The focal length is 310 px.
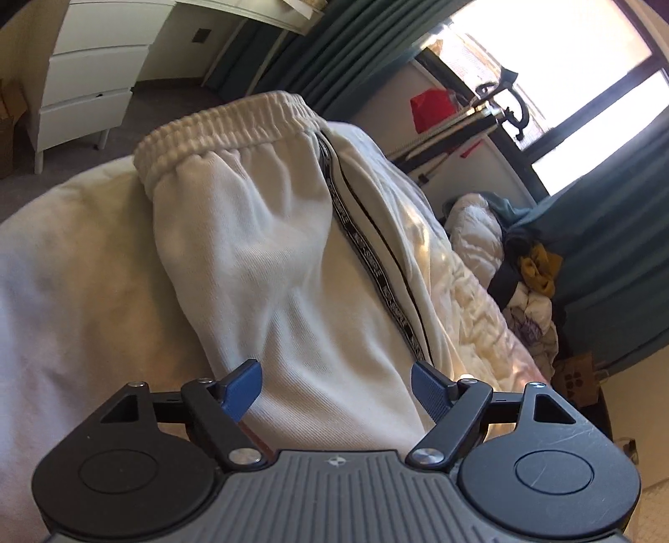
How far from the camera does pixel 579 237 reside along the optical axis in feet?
4.042

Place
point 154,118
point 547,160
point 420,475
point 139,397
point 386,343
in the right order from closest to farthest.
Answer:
point 420,475
point 139,397
point 386,343
point 154,118
point 547,160

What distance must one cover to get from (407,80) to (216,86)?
1.102 m

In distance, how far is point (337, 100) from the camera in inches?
53.37

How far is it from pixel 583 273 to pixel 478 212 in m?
0.835

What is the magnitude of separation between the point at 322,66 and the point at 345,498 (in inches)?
69.15

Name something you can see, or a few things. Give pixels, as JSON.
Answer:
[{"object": "elastic waistband", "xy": [222, 125]}]

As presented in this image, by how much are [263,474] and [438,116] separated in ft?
4.569

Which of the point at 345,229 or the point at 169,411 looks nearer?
the point at 169,411

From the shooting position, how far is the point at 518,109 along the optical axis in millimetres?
928

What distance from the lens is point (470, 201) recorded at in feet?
3.939

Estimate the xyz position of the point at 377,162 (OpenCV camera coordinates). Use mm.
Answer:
(61, -226, 509)

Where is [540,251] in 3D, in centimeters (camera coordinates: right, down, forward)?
(87.6, -17.8, 116.4)

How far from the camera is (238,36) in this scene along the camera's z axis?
121.8 centimetres

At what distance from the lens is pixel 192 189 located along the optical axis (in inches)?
5.94

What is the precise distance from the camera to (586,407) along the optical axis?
1.285m

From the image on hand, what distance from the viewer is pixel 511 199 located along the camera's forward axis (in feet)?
4.512

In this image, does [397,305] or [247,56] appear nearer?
[397,305]
